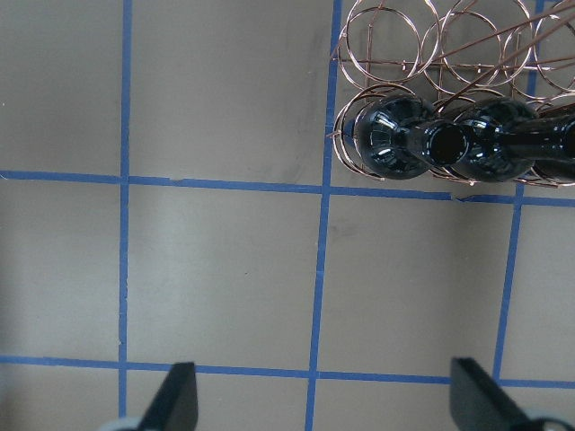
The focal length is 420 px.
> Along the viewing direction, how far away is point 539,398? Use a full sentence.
The depth of point 539,398 is 0.544 meters.
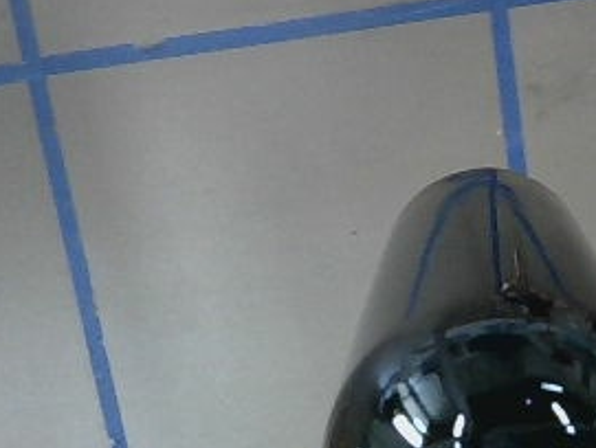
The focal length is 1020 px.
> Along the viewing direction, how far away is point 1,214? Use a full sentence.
The depth of point 1,214 is 0.586 meters.
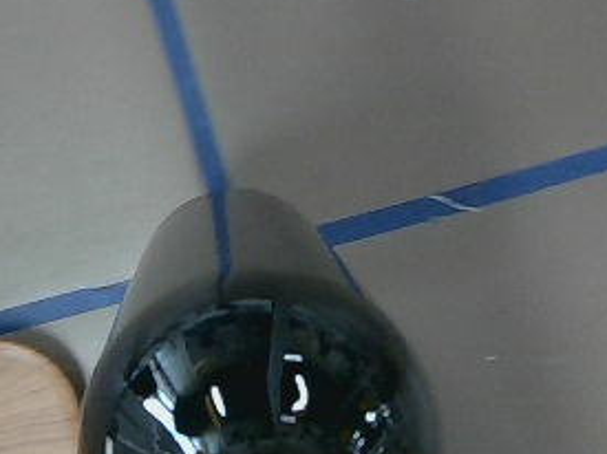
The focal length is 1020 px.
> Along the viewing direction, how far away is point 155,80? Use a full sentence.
The depth of point 155,80 is 0.420 meters.
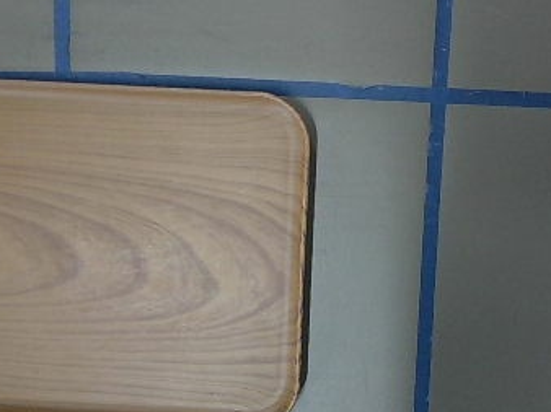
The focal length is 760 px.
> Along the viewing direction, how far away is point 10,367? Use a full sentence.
The depth of point 10,367 is 0.538 meters.
